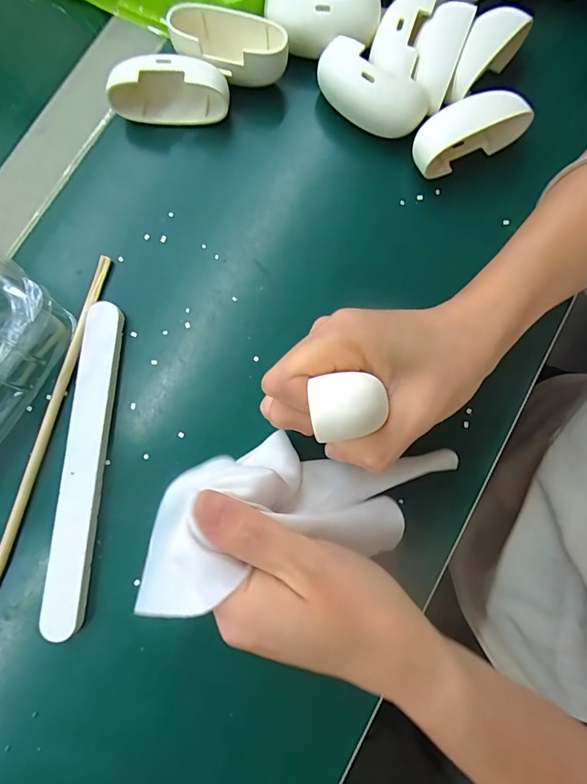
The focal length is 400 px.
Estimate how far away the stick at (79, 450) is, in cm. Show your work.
Edges: (109, 302), (58, 643)
Physical size ≈ 18.3 cm
Size in pixels = √((109 - 58)² + (643 - 302)²) = 345 px
Depth = focal length × physical size / size in pixels = 400 × 18.3 / 345 = 21.2 cm
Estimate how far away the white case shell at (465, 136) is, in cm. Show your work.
Edges: (412, 157), (528, 104)
Physical size ≈ 7.5 cm
Size in pixels = √((528 - 412)² + (157 - 104)²) = 128 px
Depth = focal length × physical size / size in pixels = 400 × 7.5 / 128 = 23.4 cm
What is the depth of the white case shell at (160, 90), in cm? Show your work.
Edges: (106, 91), (229, 91)
Physical size ≈ 7.3 cm
Size in pixels = 229 - 106 = 123 px
Depth = focal length × physical size / size in pixels = 400 × 7.3 / 123 = 23.7 cm
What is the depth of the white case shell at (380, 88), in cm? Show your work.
Edges: (320, 56), (419, 124)
Physical size ≈ 7.2 cm
Size in pixels = √((419 - 320)² + (124 - 56)²) = 120 px
Depth = focal length × physical size / size in pixels = 400 × 7.2 / 120 = 24.0 cm
